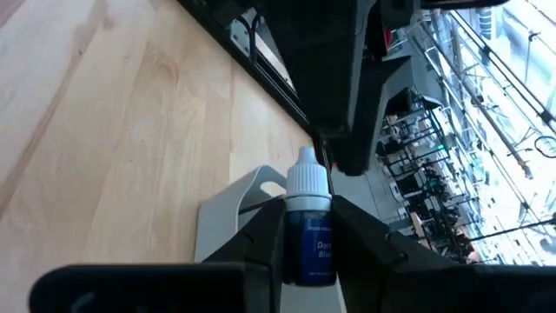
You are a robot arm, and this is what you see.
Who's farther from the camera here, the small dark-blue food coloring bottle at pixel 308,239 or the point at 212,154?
the point at 212,154

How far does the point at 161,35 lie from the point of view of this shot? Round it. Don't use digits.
thirty-four centimetres

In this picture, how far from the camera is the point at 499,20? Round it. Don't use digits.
three hundred eighty-seven centimetres

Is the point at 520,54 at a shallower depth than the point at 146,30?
no

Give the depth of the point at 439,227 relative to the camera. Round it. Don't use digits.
three hundred sixty-three centimetres

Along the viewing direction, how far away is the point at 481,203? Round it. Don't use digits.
three hundred eighty-six centimetres

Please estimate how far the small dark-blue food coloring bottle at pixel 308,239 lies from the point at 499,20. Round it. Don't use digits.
five hundred twenty-four centimetres

